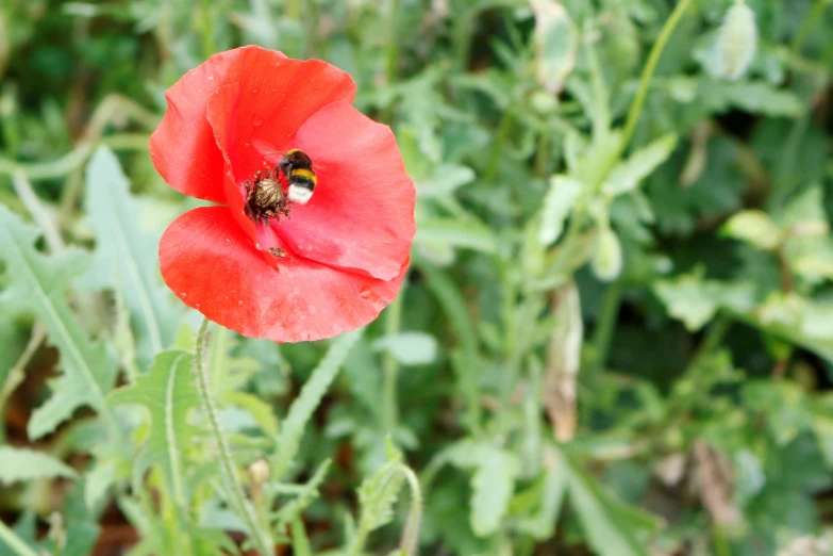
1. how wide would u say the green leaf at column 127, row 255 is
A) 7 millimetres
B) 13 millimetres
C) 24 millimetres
C
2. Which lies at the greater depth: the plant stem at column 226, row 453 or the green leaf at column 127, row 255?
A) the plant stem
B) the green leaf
B
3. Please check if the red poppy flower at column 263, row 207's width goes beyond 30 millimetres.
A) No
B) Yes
B
